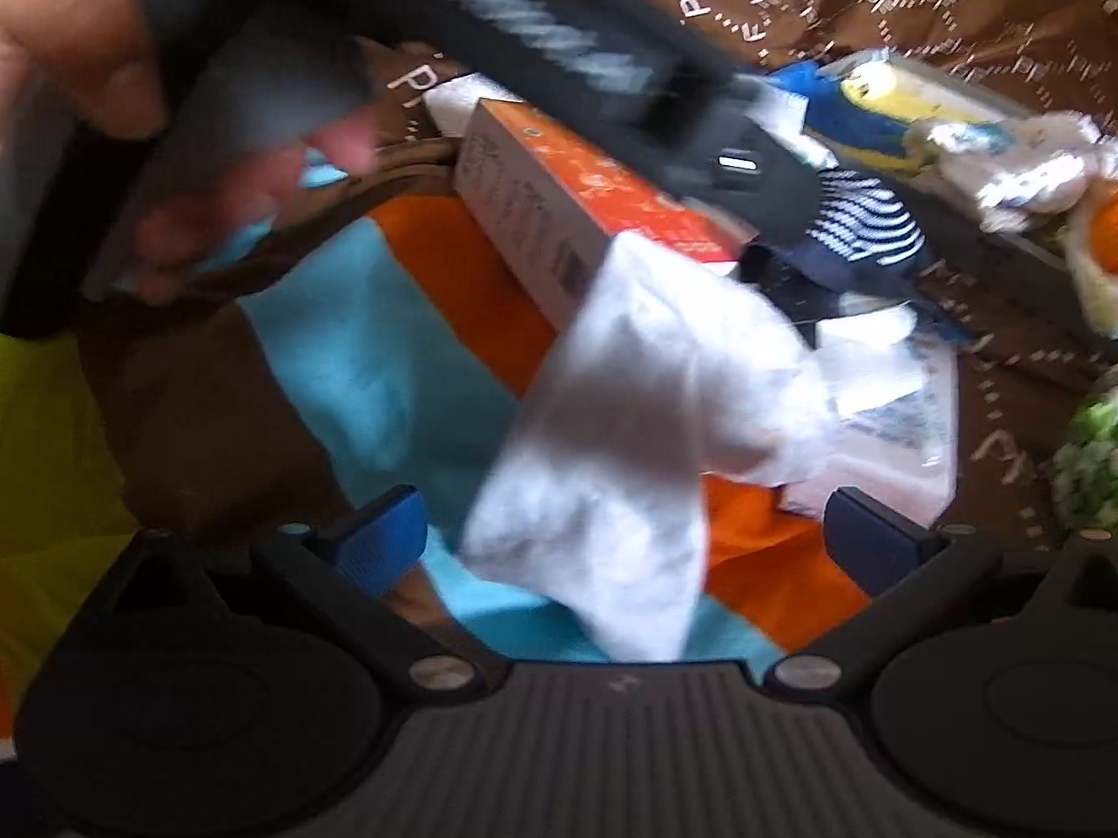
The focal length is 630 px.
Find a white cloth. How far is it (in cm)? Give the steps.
Pixel: (676, 373)
Edge pixels: (573, 610), (753, 290)
Span in the image = √((753 - 573)² + (610 - 290)²) = 367 px
Actual span ≈ 9.2 cm
Distance from the camera = focal length × actual span / span in the image = 630 × 9.2 / 367 = 15.8 cm
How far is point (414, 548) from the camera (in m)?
0.12
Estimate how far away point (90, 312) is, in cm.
19.3
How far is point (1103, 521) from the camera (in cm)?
17.8
